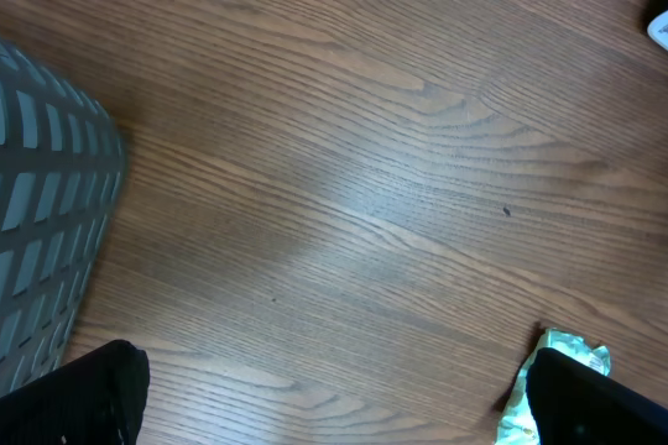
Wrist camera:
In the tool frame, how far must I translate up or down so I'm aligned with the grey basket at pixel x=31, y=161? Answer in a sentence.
For the arm to point straight at the grey basket at pixel x=31, y=161, its up/down shift in the end effector's frame is 2.4 cm up.
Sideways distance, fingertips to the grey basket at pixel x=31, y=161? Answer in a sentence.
The left/right gap between the gripper fingers and the grey basket at pixel x=31, y=161 measures 12.4 cm left.
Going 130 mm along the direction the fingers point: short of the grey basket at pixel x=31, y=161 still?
Nope.
